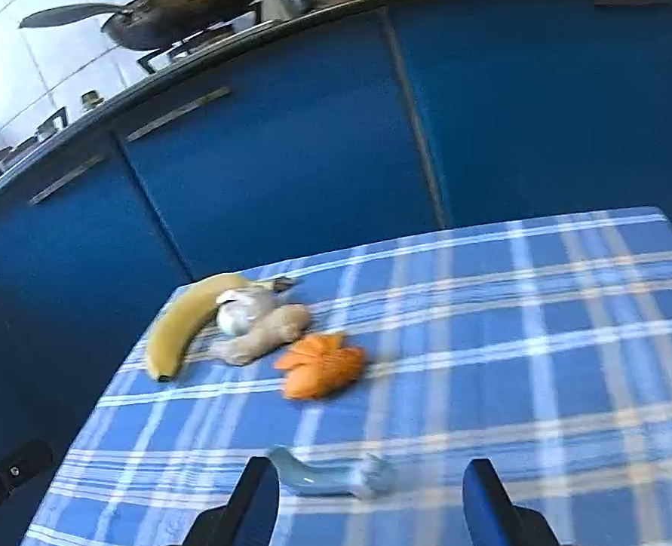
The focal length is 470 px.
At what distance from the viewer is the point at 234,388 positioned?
1.182ft

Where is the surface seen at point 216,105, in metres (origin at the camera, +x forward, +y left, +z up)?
(0.566, 0.156, 0.222)

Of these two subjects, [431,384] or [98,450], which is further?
[98,450]

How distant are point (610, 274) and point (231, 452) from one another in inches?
12.45

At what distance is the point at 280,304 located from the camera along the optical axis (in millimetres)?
438

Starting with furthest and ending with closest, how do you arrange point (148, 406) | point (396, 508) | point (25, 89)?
point (25, 89)
point (148, 406)
point (396, 508)

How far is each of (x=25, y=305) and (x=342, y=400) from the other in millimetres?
670

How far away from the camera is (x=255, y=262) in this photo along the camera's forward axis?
685mm

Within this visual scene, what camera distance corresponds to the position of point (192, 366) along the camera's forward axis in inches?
16.18

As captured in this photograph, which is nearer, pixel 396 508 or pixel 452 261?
pixel 396 508

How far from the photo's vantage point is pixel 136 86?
550 millimetres

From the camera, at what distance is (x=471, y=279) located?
36.8cm

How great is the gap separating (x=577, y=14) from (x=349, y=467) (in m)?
0.628

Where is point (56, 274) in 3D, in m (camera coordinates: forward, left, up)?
(0.662, 0.458, 0.016)

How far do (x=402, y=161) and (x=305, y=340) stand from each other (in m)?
0.352

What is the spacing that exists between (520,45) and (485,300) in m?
0.406

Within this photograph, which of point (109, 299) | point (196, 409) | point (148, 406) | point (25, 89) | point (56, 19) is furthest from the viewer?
point (25, 89)

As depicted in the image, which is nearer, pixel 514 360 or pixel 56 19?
pixel 514 360

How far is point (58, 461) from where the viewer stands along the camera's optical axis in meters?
0.792

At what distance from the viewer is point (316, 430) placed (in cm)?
29.3

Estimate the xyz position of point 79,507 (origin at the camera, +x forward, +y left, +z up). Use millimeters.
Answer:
(303, 217, -180)

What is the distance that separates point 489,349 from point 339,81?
1.346ft

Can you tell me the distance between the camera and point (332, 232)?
2.192ft
